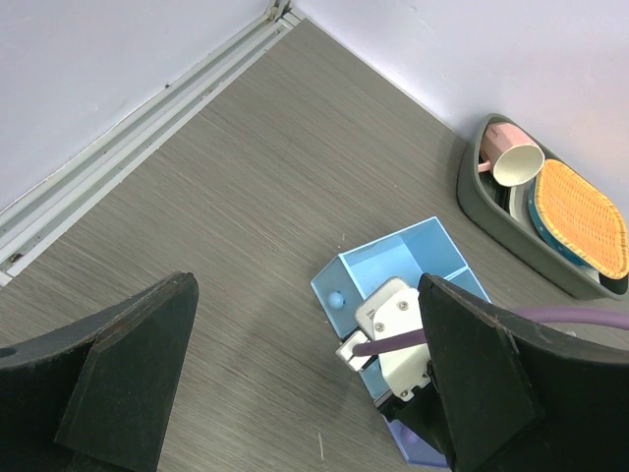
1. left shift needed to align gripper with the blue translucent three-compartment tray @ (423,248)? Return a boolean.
False
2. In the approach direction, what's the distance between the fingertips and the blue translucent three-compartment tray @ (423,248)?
233 mm
